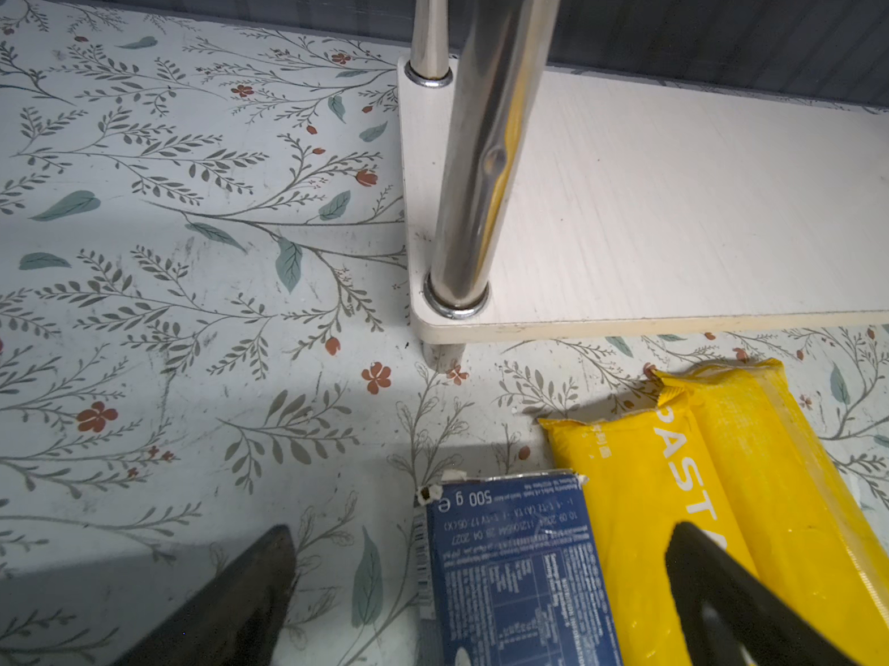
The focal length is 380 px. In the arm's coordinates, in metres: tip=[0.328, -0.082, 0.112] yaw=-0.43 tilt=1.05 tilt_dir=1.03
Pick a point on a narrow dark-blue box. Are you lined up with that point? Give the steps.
Narrow dark-blue box: at (512, 585)
Going straight down, the gripper lands at: (450, 558)
Gap right in the picture ≈ 0.025 m
Gap up in the picture ≈ -0.009 m
Picture right, in the arm's axes = (cos(yaw), sin(yaw)) = (cos(-0.43), sin(-0.43)) = (0.909, -0.417)
Picture up, in the arm's axes = (-sin(yaw), cos(yaw)) = (0.417, 0.909)
Move = gap right × picture right + gap up × picture up = 0.025 × (0.909, -0.417) + (-0.009) × (0.417, 0.909) = (0.019, -0.019) m
Goal = tip + move = (0.328, -0.082) + (0.019, -0.019) = (0.347, -0.101) m
Length of the move = √(0.019² + (-0.019)²) = 0.027 m
Lined up (within 0.02 m)? 0.027 ≥ 0.02, so no
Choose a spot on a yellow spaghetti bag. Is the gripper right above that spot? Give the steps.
Yellow spaghetti bag: at (825, 566)
Going straight down, the gripper lands at: (450, 558)
Gap right in the picture ≈ 0.180 m
Gap up in the picture ≈ -0.003 m
Picture right, in the arm's axes = (cos(yaw), sin(yaw)) = (cos(-0.43), sin(-0.43)) = (0.909, -0.417)
Picture up, in the arm's axes = (-sin(yaw), cos(yaw)) = (0.417, 0.909)
Move = gap right × picture right + gap up × picture up = 0.180 × (0.909, -0.417) + (-0.003) × (0.417, 0.909) = (0.162, -0.078) m
Goal = tip + move = (0.328, -0.082) + (0.162, -0.078) = (0.490, -0.160) m
Length of the move = √(0.162² + (-0.078)²) = 0.180 m
Lined up (within 0.02 m)? 0.180 ≥ 0.02, so no
